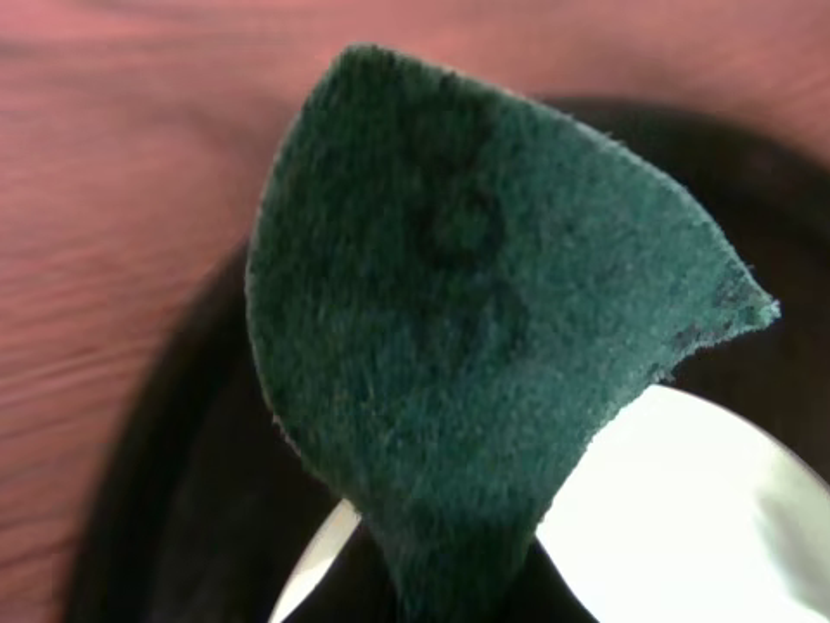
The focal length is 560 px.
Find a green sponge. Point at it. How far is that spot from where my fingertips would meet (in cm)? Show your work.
Where the fingertips would meet: at (437, 511), depth ≈ 9.5 cm
Green sponge: at (495, 274), depth ≈ 6.4 cm
Ahead = object depth - fingertip depth = 6.4 - 9.5 = -3.1 cm
Right of the fingertips ≈ 0.7 cm
Down from the fingertips ≈ -3.8 cm
Distance = √(ahead² + right² + down²) = √((-3.1)² + 0.7² + (-3.8)²) = 5.0 cm
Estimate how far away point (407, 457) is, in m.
0.066
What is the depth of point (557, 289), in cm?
6.5
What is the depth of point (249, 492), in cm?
16.9
